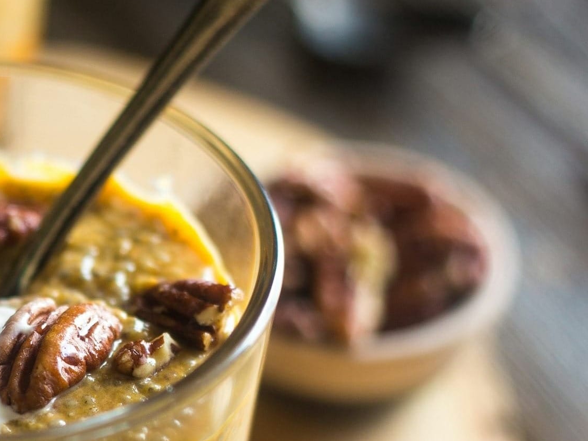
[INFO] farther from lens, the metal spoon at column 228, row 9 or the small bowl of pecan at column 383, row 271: the small bowl of pecan
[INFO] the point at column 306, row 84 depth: 51 cm
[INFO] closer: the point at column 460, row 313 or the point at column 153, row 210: the point at column 153, row 210
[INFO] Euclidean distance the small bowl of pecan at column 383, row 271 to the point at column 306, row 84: 12 cm
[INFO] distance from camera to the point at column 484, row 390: 39 cm
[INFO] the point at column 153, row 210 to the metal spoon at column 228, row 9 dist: 3 cm
